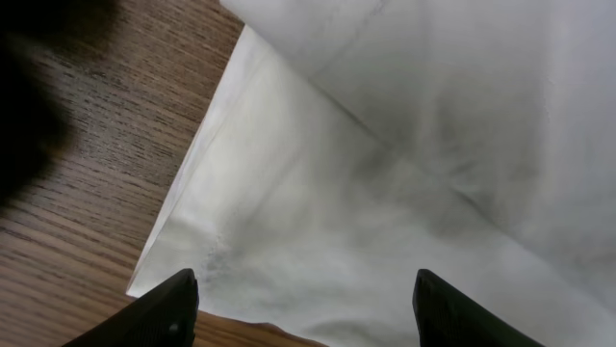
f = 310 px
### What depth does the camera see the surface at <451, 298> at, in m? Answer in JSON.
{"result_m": 0.074}

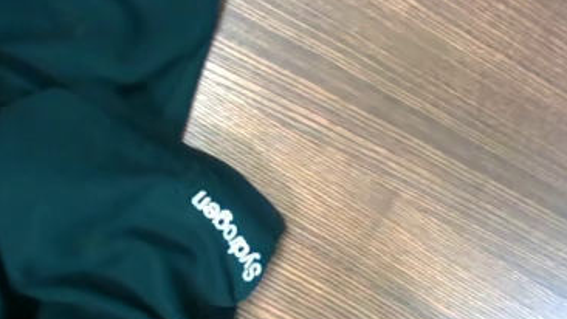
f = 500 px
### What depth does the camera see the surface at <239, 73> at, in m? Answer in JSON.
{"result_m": 0.265}

